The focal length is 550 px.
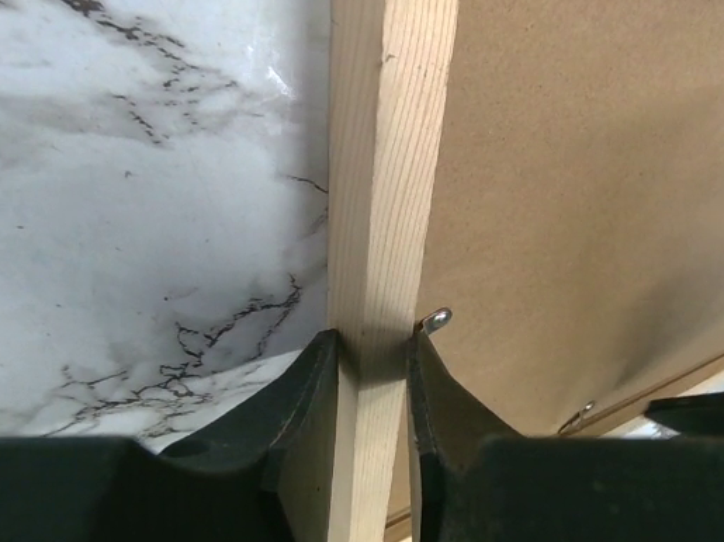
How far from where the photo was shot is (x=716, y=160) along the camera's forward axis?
0.609ft

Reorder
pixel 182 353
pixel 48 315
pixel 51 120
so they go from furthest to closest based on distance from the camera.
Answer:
pixel 182 353
pixel 48 315
pixel 51 120

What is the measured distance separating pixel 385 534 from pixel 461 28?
18.7 cm

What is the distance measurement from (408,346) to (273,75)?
0.068 metres

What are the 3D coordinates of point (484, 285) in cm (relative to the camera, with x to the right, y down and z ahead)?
(3.7, 0.4, 16.5)

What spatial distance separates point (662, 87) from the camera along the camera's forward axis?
0.151m

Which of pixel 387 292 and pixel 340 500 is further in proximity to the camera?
pixel 340 500

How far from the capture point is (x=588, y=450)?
3.3cm

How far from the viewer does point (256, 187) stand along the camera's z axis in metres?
0.119

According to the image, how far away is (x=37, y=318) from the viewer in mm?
114

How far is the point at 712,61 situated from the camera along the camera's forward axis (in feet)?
0.507

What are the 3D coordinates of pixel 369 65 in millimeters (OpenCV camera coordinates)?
(1, -37, 100)

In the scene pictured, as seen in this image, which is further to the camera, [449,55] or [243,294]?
[243,294]

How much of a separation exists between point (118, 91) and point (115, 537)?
0.080 m

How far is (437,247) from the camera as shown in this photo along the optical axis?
14.6cm

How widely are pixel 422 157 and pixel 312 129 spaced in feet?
0.079

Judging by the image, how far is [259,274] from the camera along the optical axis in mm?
133

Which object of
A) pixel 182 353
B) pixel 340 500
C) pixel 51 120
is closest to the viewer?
pixel 51 120

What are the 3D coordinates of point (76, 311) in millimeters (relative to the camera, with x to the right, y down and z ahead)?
(-59, 8, 117)

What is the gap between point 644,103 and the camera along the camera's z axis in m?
0.151

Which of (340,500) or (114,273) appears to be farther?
(340,500)

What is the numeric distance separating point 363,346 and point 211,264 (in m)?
0.041

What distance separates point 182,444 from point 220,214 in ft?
0.180
